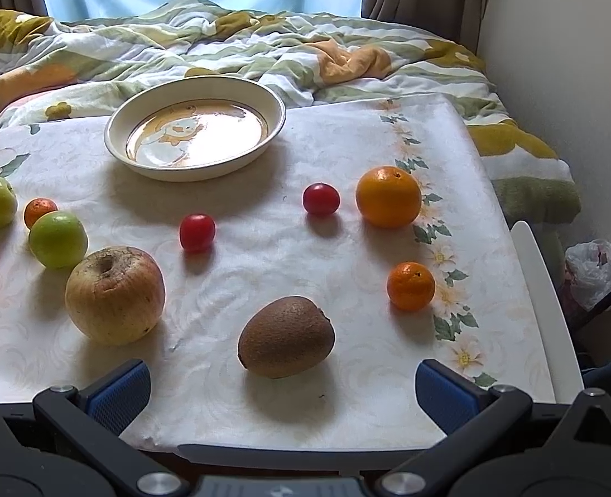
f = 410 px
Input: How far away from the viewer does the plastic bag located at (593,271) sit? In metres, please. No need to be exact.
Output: 0.69 meters
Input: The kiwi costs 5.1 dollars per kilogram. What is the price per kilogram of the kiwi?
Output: 5.1 dollars
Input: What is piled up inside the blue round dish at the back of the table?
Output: The round dish is cream-coloured rather than blue, and nothing is piled in it.
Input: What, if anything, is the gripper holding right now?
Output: Nothing, it's empty
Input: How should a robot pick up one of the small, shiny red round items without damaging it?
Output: Close the fingers slowly and use only a light grip, so it doesn't get squashed or roll away.
